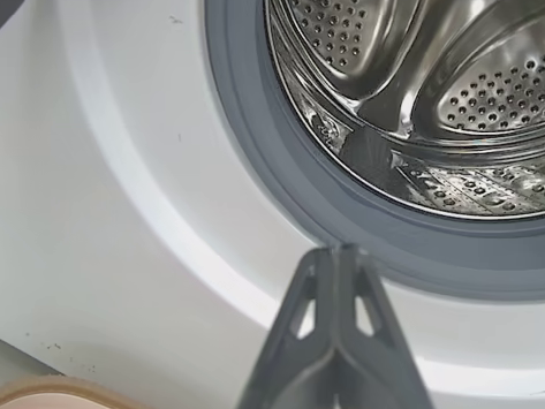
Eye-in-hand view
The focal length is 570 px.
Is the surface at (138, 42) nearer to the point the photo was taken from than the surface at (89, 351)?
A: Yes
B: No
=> A: Yes
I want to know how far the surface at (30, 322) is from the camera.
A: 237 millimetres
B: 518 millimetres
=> B: 518 millimetres
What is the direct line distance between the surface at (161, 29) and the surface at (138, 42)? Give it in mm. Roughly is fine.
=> 18 millimetres
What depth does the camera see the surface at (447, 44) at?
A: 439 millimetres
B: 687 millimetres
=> B: 687 millimetres
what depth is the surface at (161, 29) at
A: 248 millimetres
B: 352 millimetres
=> B: 352 millimetres
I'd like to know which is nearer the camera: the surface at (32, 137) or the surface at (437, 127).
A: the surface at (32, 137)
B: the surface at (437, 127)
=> A: the surface at (32, 137)
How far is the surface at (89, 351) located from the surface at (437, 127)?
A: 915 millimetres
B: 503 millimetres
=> B: 503 millimetres
